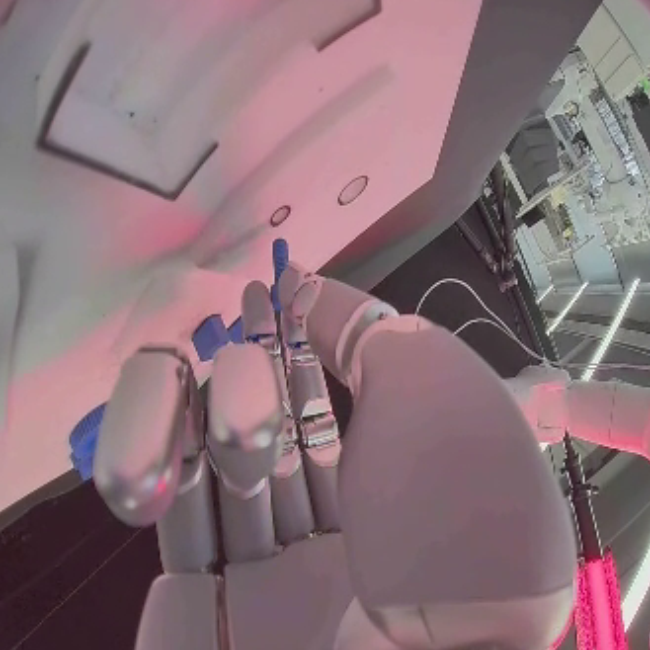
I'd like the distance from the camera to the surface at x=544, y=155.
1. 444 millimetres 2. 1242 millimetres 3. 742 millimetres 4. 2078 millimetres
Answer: 2. 1242 millimetres
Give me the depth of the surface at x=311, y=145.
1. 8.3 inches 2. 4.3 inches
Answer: 2. 4.3 inches
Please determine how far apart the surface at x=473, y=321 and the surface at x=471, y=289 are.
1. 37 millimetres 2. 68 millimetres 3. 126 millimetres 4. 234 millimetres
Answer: 2. 68 millimetres
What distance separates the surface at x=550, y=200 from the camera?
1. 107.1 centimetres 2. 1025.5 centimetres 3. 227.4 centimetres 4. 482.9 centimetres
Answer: 3. 227.4 centimetres
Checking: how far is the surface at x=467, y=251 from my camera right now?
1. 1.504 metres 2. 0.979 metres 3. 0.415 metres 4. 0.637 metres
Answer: 4. 0.637 metres
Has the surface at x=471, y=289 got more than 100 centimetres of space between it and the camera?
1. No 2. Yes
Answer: 1. No
